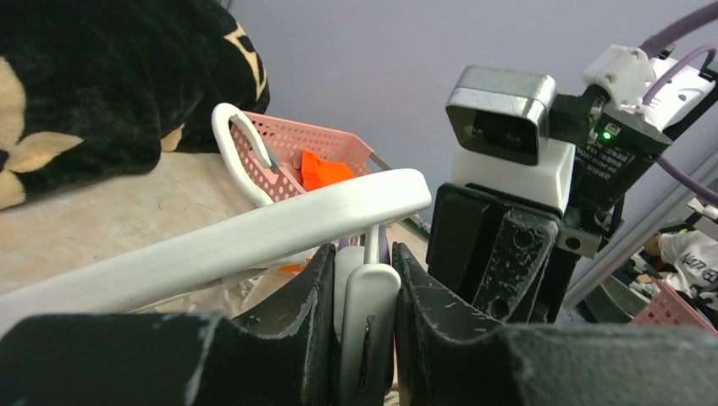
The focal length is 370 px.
Operator: closer one? point 91,218 / point 569,76
Reply in plain English.
Robot: Looks like point 91,218.
Operator: Determine the additional camera distance of point 327,115 over point 546,317. Reply in plain English.
Robot: My estimate is 0.666m.
Operator: Who is nearer to the camera, point 328,286 or point 613,68? Reply in plain English.
Robot: That's point 328,286.
Operator: need distance point 328,286 to point 264,320
Reply in plain English.
Robot: Roughly 0.034m.
Operator: Please report the distance between the lens and point 264,320. Reply in plain English.
Robot: Around 0.073m.
Operator: Judging from the image, how far is point 613,68 from point 546,317? Reply in plain English.
Robot: 0.139m or so.
Operator: How far apart, point to point, are point 327,115 and point 569,76? Reply in plain English.
Robot: Around 0.508m, point to point.
